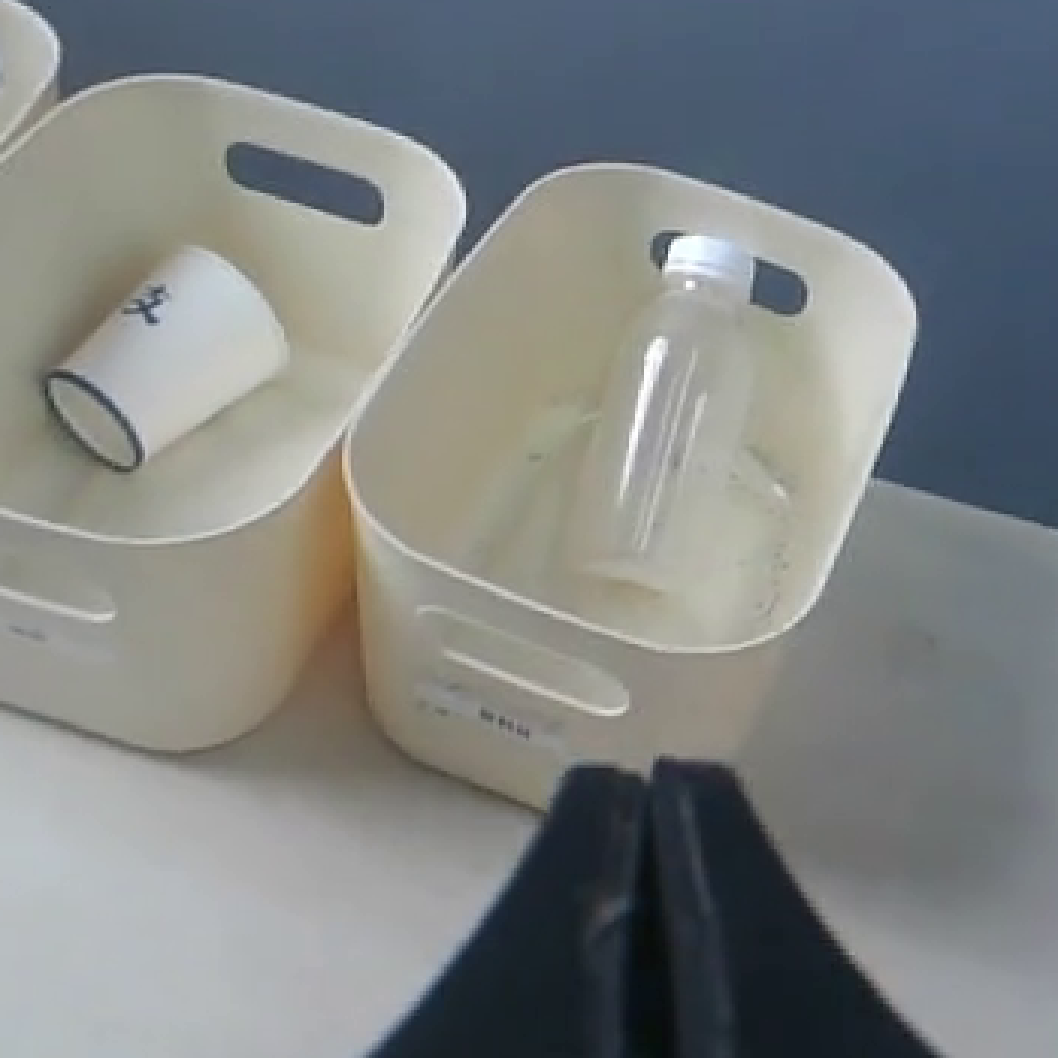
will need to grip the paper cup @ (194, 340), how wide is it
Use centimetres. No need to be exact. 6 centimetres.
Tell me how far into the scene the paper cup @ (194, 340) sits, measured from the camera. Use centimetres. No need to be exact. 66 centimetres.
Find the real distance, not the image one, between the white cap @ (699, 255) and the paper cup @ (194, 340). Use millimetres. 227 millimetres.
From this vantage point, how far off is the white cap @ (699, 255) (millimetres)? 652 millimetres.
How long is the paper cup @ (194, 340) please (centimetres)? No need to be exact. 10 centimetres.
